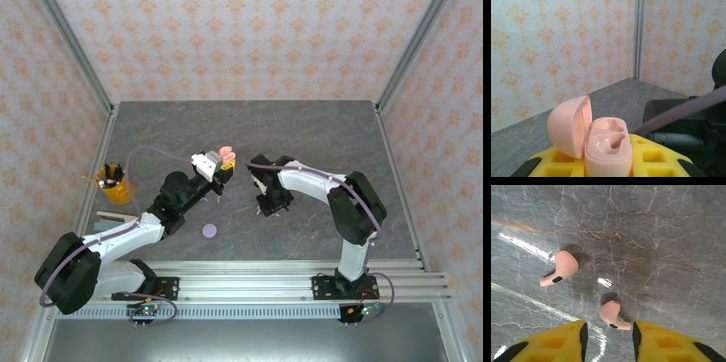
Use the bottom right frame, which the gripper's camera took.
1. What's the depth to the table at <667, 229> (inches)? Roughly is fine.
~3 inches
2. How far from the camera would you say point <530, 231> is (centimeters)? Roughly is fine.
~9 centimeters
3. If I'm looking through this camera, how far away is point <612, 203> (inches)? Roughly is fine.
~3 inches
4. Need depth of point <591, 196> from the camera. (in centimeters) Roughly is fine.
~8 centimeters
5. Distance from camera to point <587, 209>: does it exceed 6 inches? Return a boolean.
False
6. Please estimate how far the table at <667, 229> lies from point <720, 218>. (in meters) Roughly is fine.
~0.03 meters
